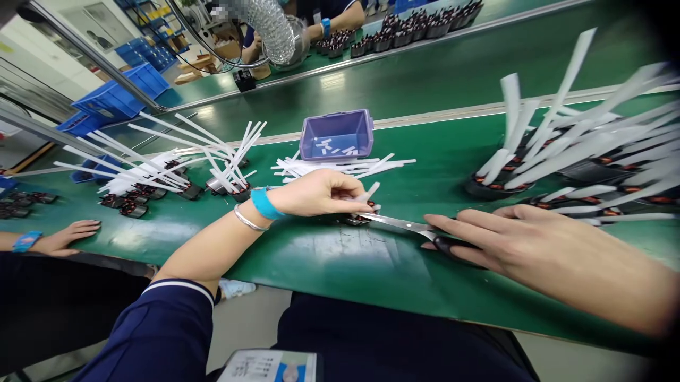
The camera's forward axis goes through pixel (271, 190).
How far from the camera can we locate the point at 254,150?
438 mm

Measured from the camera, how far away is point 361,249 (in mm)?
236

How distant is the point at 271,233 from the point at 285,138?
322mm

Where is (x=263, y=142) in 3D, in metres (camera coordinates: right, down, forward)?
(-0.022, -0.167, 0.436)

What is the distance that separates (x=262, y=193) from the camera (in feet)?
0.672

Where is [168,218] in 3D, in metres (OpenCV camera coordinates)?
(-0.250, 0.088, 0.402)

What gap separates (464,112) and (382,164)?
216 mm

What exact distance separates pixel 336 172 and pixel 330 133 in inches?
9.78

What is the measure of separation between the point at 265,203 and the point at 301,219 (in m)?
0.133

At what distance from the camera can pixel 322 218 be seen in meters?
0.283

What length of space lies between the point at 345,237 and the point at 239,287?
0.901 m

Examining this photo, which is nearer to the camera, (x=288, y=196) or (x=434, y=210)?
(x=288, y=196)

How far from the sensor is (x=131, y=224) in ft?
1.412

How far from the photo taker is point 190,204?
0.404 meters

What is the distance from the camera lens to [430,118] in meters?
0.328

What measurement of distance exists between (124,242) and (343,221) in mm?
487

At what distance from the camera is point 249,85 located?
66.7 cm

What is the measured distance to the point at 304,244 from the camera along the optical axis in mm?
265

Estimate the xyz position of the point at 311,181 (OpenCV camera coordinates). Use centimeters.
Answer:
(4.4, -1.3, 18.4)
